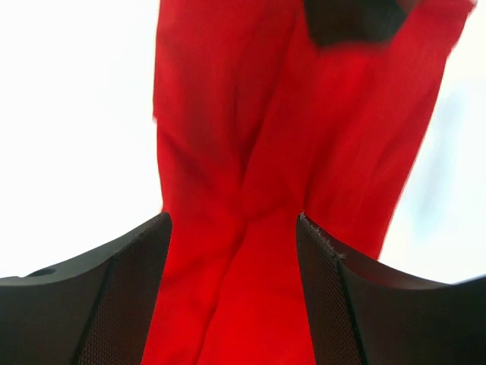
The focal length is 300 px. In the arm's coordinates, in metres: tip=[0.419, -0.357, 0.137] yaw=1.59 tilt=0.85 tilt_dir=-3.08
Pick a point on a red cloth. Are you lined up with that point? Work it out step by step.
Red cloth: at (279, 127)
Spot straight below the gripper: (242, 201)
Gap right in the image ≈ 0.030 m
Gap up in the image ≈ 0.062 m
Image right, in the arm's axes = (cos(yaw), sin(yaw)) = (cos(1.59), sin(1.59)) = (-0.019, 1.000)
Image up, in the arm's axes = (-sin(yaw), cos(yaw)) = (-1.000, -0.019)
Move = gap right · image right + gap up · image up = 0.030 · (-0.019, 1.000) + 0.062 · (-1.000, -0.019) = (-0.063, 0.029) m
New position = tip + move = (0.419, -0.357) + (-0.063, 0.029) = (0.356, -0.328) m
Distance to move = √((-0.063)² + 0.029²) = 0.069 m
Lined up (within 0.02 m)? 0.069 ≥ 0.02, so no
